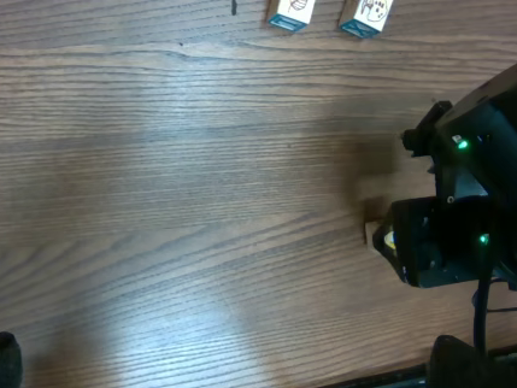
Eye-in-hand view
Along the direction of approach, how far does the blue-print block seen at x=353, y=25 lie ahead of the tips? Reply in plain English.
31.7cm forward.
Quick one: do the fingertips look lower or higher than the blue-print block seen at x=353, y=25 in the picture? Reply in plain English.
In the picture, the fingertips appear lower than the blue-print block seen at x=353, y=25.
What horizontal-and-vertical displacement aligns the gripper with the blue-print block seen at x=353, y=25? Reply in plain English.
I'd say 12.0cm to the right and 7.3cm up.
